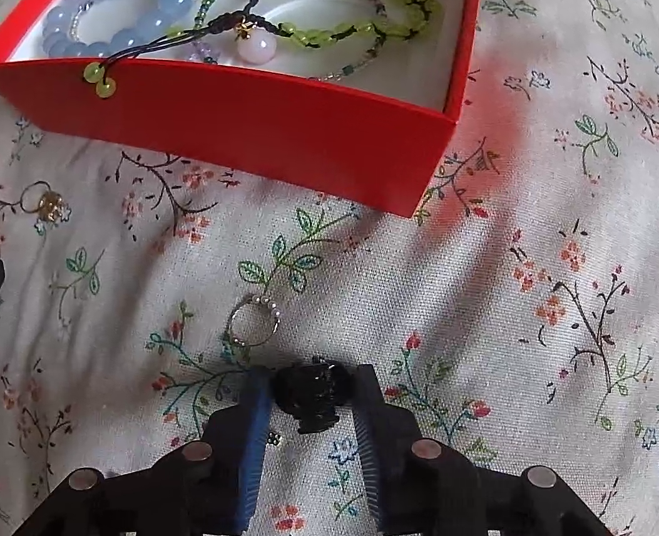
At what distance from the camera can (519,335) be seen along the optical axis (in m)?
0.115

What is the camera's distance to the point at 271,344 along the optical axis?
0.123m

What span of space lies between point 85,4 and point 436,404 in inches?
8.40

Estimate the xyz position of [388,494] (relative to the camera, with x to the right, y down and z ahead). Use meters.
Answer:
(0.012, 0.045, 0.067)

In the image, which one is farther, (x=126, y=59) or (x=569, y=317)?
(x=569, y=317)

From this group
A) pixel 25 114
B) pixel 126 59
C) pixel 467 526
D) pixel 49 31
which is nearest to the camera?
pixel 467 526

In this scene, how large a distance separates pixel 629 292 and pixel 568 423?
5.5 centimetres

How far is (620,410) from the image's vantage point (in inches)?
4.20

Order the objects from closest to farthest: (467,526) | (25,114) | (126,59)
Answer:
(467,526) < (126,59) < (25,114)

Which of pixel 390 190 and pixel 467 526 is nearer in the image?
pixel 467 526

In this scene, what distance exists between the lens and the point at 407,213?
122mm

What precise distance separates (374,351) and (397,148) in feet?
0.209

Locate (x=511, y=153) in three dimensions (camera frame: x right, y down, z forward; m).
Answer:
(0.067, -0.042, 0.126)

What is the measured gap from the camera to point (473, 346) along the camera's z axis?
0.380ft

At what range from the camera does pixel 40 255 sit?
0.434 feet

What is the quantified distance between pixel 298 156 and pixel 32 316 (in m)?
0.130

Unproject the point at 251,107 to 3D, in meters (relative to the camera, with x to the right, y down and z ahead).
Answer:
(-0.019, -0.040, 0.089)

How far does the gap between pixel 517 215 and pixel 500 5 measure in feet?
0.386

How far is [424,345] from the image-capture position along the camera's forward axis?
0.388ft

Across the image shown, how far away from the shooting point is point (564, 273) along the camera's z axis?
0.378 feet

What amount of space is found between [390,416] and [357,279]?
0.048m

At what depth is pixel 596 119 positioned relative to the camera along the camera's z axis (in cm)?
12.8
